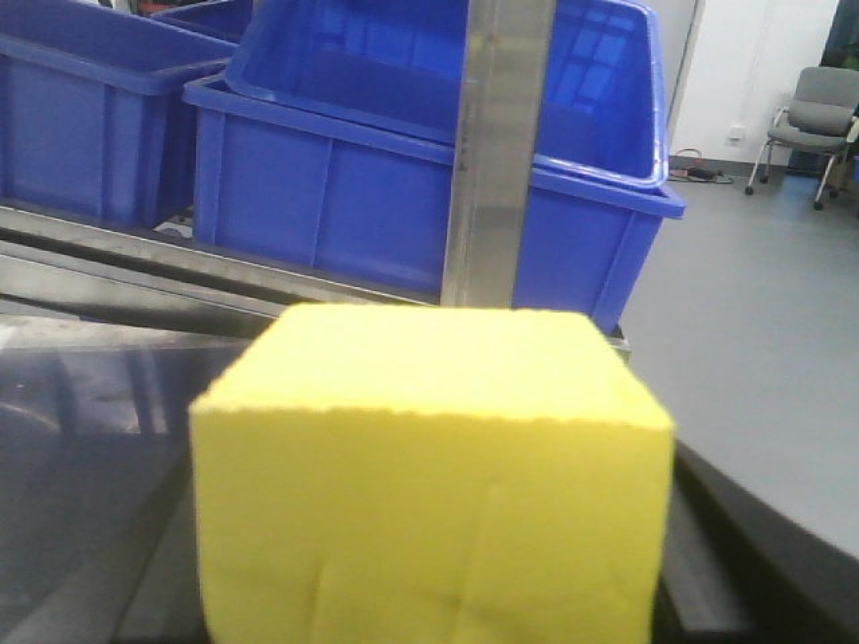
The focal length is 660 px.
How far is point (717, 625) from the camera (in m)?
0.077
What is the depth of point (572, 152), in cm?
90.0
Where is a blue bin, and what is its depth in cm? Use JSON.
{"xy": [97, 124], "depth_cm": 62.0}
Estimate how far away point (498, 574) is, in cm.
7.8
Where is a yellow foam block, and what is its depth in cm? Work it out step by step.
Location: (419, 475)
Edges: (195, 474), (669, 474)
Span in the image = 669 − 195 = 474 px
Real span ≈ 5.3 cm
Depth = focal length × real span ÷ span in the image = 660 × 5.3 ÷ 474 = 7.4 cm
